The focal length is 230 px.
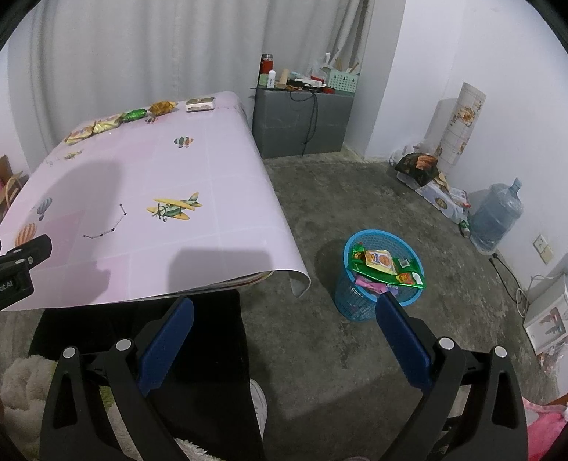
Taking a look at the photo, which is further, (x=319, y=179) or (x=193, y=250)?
(x=319, y=179)

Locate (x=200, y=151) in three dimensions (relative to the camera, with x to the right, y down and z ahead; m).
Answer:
(-0.140, -0.132, 0.344)

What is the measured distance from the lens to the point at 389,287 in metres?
0.499

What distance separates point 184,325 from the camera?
0.092 m

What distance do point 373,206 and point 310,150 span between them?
1.734 feet

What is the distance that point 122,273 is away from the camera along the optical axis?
0.177 m

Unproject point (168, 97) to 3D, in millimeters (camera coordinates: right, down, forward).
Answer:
(-604, -701, 920)

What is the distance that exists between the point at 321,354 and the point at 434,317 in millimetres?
479

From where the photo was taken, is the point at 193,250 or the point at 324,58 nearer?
the point at 193,250

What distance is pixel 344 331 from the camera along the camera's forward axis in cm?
63.7

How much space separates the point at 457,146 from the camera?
3.368 ft

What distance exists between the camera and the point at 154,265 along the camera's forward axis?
18.9 cm

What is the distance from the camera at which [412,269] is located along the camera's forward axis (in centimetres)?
54.1

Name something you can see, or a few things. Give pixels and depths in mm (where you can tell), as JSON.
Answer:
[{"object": "grey cabinet", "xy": [300, 121], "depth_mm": 1136}, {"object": "blue trash basket", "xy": [374, 286], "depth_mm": 503}, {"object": "water jug", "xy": [496, 216]}, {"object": "green wrapper", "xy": [133, 114], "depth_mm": 451}]

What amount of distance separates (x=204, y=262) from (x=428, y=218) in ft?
4.083

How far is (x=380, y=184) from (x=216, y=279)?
4.117 feet

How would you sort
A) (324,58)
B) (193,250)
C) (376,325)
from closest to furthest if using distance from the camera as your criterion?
(193,250), (376,325), (324,58)

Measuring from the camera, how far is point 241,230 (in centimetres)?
23.1
